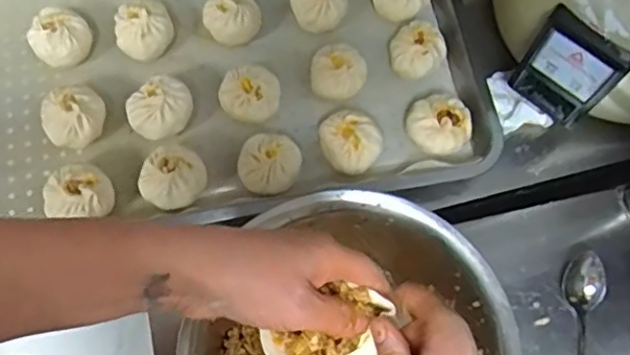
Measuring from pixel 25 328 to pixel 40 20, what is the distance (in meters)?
0.408

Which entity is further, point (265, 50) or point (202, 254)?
point (265, 50)

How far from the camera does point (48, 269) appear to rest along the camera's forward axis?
320 millimetres

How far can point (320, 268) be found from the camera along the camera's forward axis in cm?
36.4

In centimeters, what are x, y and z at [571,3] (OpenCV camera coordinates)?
(21.2, -14.4, 51.4)

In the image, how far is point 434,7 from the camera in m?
0.694

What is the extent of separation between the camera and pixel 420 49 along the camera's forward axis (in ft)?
2.112

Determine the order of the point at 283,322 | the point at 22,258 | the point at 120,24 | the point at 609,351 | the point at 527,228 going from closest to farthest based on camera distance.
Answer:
the point at 22,258 → the point at 283,322 → the point at 609,351 → the point at 120,24 → the point at 527,228

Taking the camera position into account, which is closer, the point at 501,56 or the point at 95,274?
the point at 95,274

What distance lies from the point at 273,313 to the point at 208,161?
0.321 meters

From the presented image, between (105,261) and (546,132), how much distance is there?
0.513 metres

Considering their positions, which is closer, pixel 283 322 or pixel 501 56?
pixel 283 322

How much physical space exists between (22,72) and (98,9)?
110mm

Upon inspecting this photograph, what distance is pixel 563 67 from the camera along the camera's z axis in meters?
0.561

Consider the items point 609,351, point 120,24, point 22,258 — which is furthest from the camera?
point 120,24

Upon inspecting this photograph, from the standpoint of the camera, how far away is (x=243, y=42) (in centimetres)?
67.4

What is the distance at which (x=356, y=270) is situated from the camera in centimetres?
38.9

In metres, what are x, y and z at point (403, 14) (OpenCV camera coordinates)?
(0.096, -0.178, 0.675)

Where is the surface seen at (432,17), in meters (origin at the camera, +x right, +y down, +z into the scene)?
(0.126, -0.173, 0.668)

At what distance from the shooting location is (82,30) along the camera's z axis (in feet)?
2.146

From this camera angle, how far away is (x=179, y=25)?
710 millimetres

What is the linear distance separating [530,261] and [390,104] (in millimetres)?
264

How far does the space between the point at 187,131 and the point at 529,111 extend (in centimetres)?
36.3
